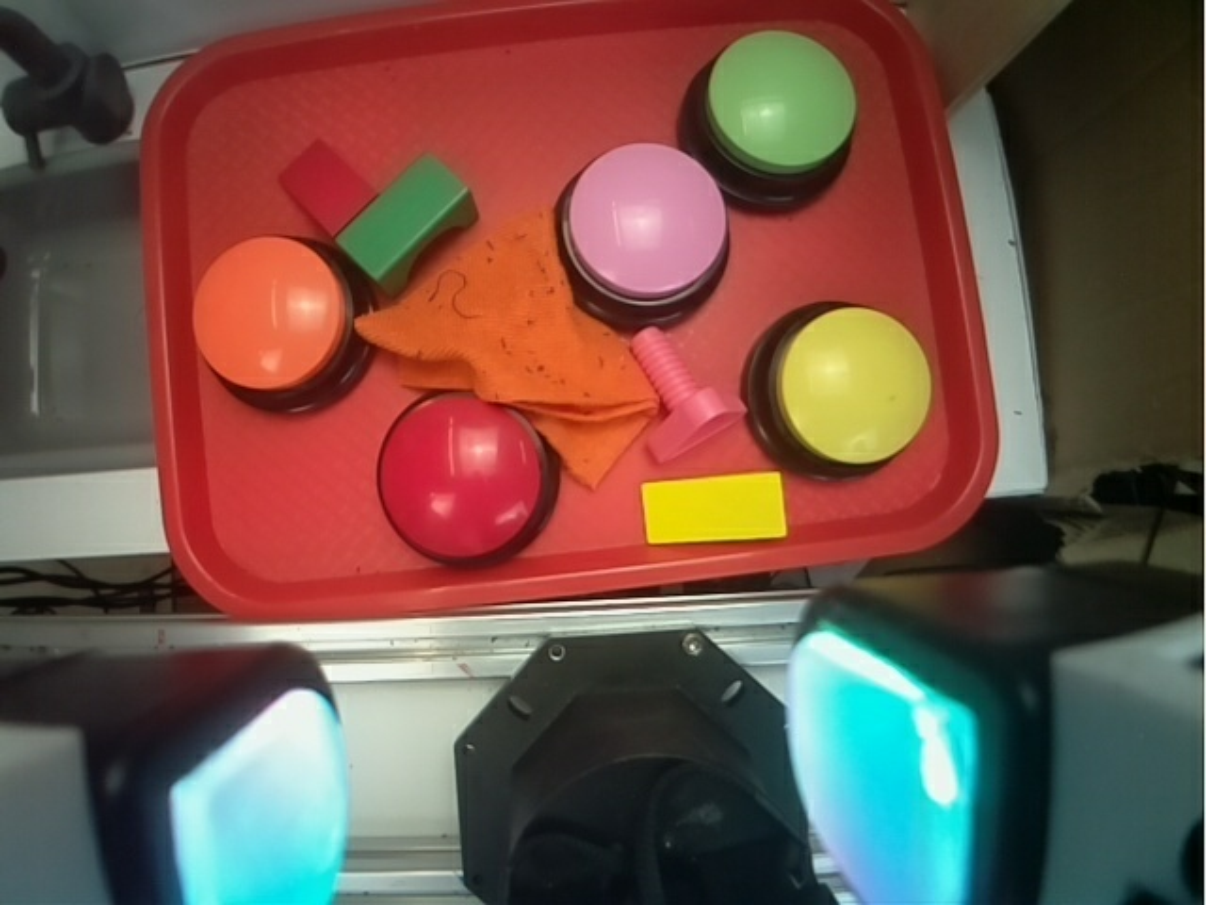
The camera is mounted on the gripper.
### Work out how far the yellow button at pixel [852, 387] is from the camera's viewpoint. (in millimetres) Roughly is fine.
273 mm

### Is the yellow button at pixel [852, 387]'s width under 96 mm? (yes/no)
yes

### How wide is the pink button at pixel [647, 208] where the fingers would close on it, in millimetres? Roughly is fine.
71 mm

